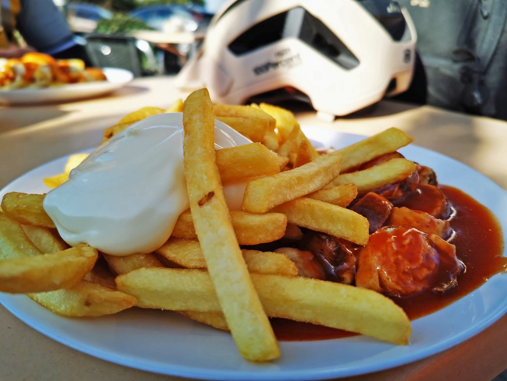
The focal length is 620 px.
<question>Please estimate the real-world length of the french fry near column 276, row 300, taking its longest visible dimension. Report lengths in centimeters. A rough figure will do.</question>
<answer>10 centimetres</answer>
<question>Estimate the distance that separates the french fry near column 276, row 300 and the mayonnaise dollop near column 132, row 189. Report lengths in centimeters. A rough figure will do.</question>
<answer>6 centimetres</answer>
